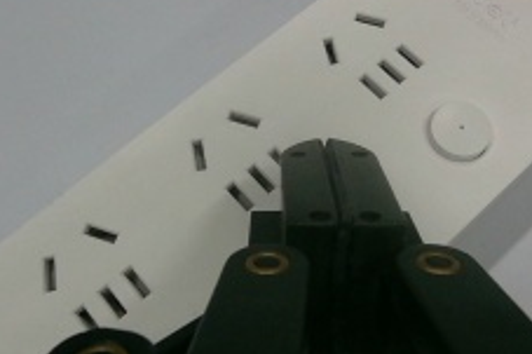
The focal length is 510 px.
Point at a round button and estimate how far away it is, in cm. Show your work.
Position in the image: (460, 132)
Opposite edges: (430, 131), (490, 131)
Size in the image = 490 - 430 = 60 px
Physical size: about 1.4 cm
Depth = focal length * physical size / size in the image = 510 * 1.4 / 60 = 11.9 cm
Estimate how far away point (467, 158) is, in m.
0.12
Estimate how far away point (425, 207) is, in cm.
11.5
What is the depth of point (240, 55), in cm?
16.5
